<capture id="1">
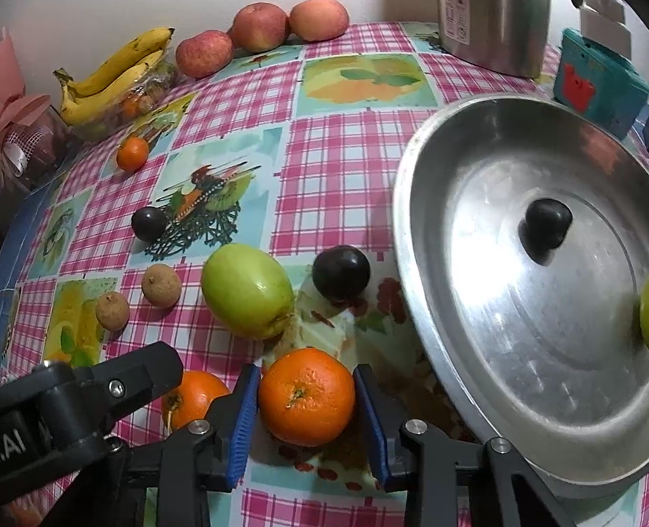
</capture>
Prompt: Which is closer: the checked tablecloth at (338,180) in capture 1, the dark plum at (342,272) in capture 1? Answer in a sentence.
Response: The nearer to the camera, of the checked tablecloth at (338,180) in capture 1 and the dark plum at (342,272) in capture 1, is the dark plum.

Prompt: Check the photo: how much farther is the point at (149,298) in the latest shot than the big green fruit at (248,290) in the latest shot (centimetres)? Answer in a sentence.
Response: The additional distance from the camera to the point at (149,298) in the latest shot, beyond the big green fruit at (248,290) in the latest shot, is 3.1 centimetres.

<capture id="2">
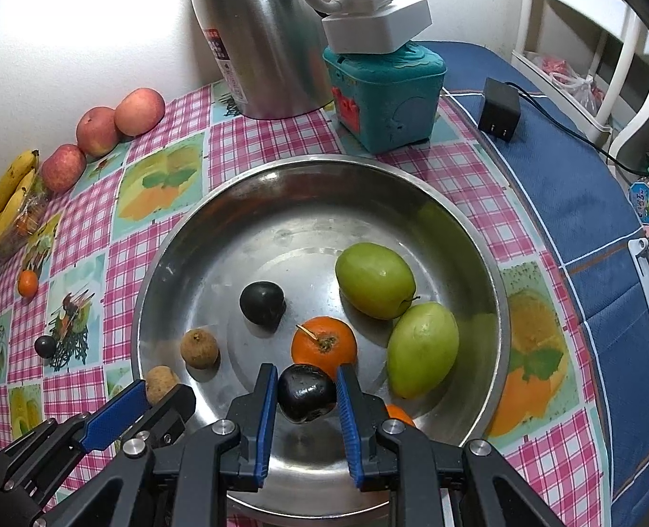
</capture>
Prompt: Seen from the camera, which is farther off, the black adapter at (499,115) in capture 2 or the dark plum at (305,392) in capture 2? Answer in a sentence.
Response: Of the black adapter at (499,115) in capture 2 and the dark plum at (305,392) in capture 2, the one farther from the camera is the black adapter.

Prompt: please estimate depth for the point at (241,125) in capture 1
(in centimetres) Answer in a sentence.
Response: From the lens, the point at (241,125) in capture 1 is about 22.8 centimetres away.

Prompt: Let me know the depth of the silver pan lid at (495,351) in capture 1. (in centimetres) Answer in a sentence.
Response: Measured from the camera, the silver pan lid at (495,351) in capture 1 is 11.5 centimetres away.

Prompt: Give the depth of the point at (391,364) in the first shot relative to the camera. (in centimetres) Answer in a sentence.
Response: Measured from the camera, the point at (391,364) in the first shot is 12.5 centimetres away.

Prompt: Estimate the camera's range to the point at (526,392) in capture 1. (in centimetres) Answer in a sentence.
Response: The camera sees the point at (526,392) in capture 1 at a depth of 10.3 centimetres.

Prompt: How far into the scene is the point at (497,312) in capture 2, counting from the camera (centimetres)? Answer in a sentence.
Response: The point at (497,312) in capture 2 appears at a camera distance of 14.1 centimetres.

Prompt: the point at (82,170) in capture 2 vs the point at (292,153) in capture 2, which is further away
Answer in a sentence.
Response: As for the point at (82,170) in capture 2 and the point at (292,153) in capture 2, the farther away is the point at (82,170) in capture 2.

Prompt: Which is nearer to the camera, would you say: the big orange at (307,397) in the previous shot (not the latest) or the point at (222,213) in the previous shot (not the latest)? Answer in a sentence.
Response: Out of the big orange at (307,397) in the previous shot (not the latest) and the point at (222,213) in the previous shot (not the latest), closest to the camera is the big orange at (307,397) in the previous shot (not the latest).

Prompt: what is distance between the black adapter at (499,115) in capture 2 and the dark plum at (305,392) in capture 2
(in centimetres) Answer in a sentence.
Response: The Euclidean distance from the black adapter at (499,115) in capture 2 to the dark plum at (305,392) in capture 2 measures 28.6 centimetres.

